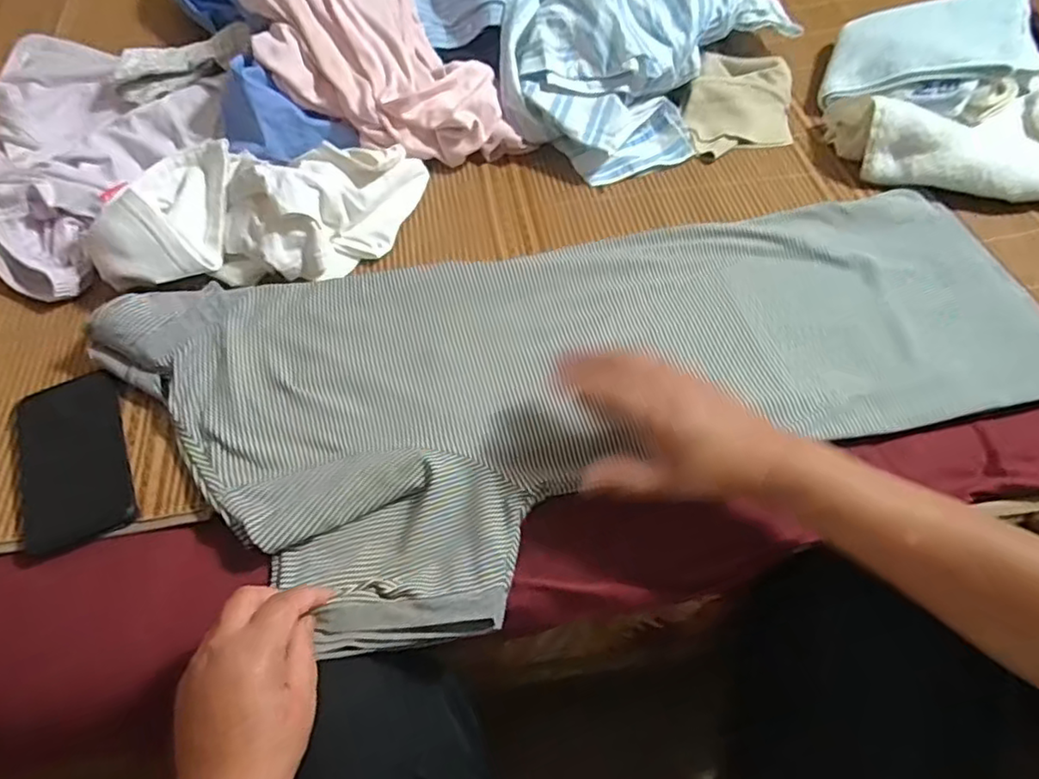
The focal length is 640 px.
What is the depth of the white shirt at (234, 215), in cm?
63.5
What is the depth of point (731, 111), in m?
0.735
